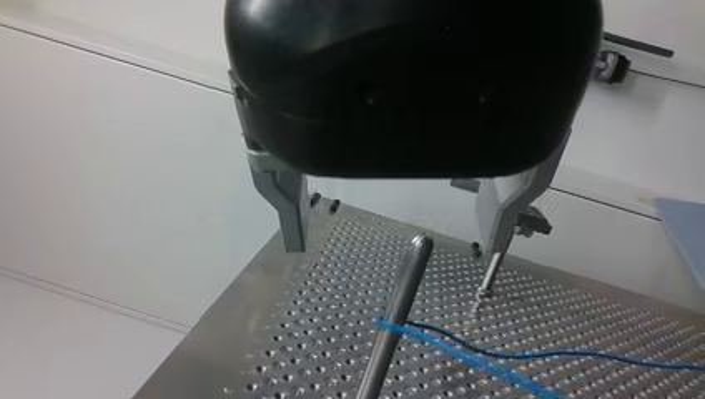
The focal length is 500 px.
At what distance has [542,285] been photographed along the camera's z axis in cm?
65.9

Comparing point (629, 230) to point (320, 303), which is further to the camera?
point (629, 230)

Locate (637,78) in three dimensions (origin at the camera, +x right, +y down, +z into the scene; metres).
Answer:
(0.690, -0.337, 1.252)

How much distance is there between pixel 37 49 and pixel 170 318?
2.527 feet

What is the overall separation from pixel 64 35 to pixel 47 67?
9.7 centimetres

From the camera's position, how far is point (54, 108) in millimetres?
1289

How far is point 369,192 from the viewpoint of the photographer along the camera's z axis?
1.24 metres

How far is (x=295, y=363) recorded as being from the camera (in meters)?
0.38

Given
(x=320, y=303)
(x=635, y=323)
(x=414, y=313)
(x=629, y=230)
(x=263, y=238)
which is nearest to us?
(x=320, y=303)

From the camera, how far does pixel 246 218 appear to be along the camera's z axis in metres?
1.29

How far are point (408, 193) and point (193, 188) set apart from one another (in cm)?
54.6

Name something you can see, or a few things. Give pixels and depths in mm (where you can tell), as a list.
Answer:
- perforated table (316, 331): 422 mm
- upright post (406, 285): 243 mm
- blue cable (453, 353)

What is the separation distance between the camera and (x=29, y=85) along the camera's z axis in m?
1.28

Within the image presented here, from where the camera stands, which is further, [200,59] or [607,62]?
[200,59]

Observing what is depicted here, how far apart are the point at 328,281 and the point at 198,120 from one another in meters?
0.86

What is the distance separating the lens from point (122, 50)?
1.23m

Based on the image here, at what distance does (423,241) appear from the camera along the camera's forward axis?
0.24 meters

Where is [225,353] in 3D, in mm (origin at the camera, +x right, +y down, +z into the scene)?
(-96, 100, 366)
